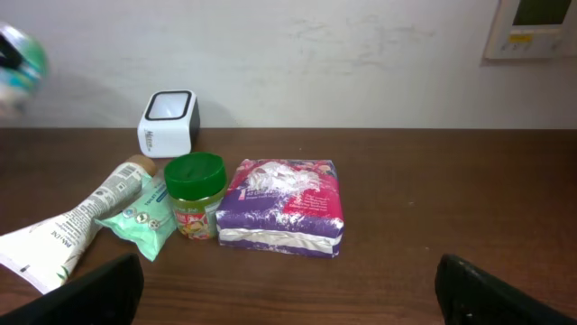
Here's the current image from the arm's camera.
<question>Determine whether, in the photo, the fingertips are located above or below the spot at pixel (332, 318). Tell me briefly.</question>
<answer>In the photo, the fingertips are above the spot at pixel (332, 318).</answer>
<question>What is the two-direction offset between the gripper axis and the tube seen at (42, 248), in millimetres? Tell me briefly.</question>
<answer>Move 234 mm left and 120 mm down.</answer>
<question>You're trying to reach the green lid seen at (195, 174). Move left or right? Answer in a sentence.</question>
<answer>Horizontally, the green lid seen at (195, 174) is offset from the gripper to the left.</answer>
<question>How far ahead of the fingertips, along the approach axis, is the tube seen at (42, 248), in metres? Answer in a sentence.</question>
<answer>The approach depth from the fingertips to the tube seen at (42, 248) is about 0.144 m.</answer>
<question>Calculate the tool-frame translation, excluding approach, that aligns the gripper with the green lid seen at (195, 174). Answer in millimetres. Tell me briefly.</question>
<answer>Move 97 mm left and 70 mm down.</answer>
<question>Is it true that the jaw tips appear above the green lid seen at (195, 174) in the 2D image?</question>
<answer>No.</answer>
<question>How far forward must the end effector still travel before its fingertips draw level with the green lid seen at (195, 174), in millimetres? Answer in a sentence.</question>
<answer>The approach depth from the fingertips to the green lid seen at (195, 174) is about 204 mm.</answer>
